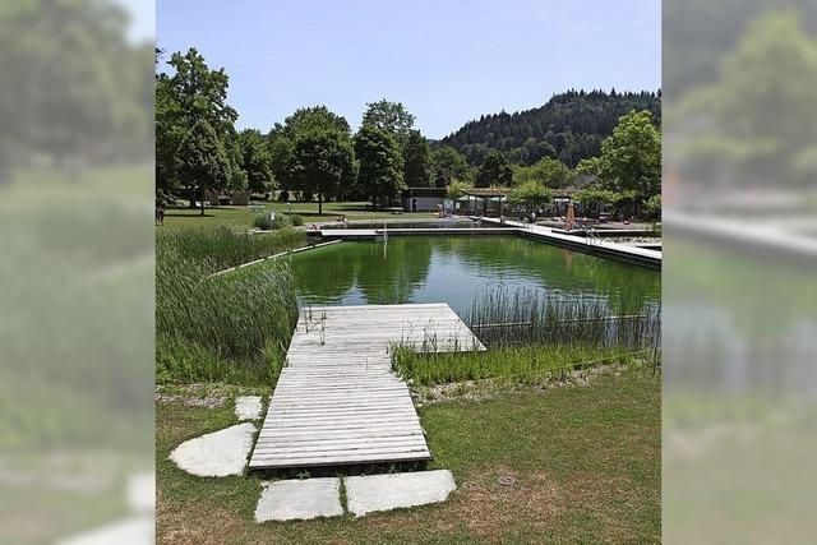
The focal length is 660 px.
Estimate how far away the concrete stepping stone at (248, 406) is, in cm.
497.7
